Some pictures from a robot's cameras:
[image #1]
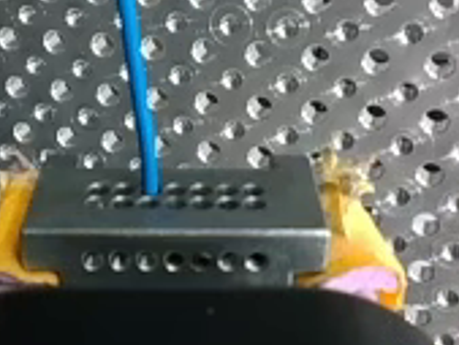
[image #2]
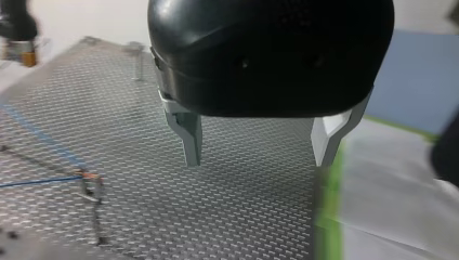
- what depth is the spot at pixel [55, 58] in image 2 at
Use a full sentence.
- Relative to the camera, the spot at pixel [55, 58] in image 2 sits at a depth of 93.8 cm.
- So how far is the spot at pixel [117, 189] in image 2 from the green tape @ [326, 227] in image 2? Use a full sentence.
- The direct distance between the spot at pixel [117, 189] in image 2 and the green tape @ [326, 227] in image 2 works out to 41.8 cm.
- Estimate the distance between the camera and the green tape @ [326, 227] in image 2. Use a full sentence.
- The depth of the green tape @ [326, 227] in image 2 is 66.1 cm.
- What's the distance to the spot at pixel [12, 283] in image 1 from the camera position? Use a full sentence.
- The camera sees the spot at pixel [12, 283] in image 1 at a depth of 11.4 cm.
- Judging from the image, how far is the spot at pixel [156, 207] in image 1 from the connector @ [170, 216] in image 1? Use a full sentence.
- Going straight from the spot at pixel [156, 207] in image 1 to the connector @ [170, 216] in image 1 covers 0.4 cm.
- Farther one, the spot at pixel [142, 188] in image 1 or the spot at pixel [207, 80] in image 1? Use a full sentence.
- Of the pair the spot at pixel [142, 188] in image 1 and the spot at pixel [207, 80] in image 1, the one farther out is the spot at pixel [207, 80] in image 1.
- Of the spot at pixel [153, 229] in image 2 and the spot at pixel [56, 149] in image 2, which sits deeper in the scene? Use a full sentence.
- Given the spot at pixel [153, 229] in image 2 and the spot at pixel [56, 149] in image 2, the farther one from the lens is the spot at pixel [56, 149] in image 2.
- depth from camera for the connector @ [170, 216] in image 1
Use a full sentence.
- The picture puts the connector @ [170, 216] in image 1 at a depth of 11.6 cm.
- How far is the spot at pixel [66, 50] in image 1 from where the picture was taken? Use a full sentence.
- The camera is separated from the spot at pixel [66, 50] in image 1 by 30.7 cm.
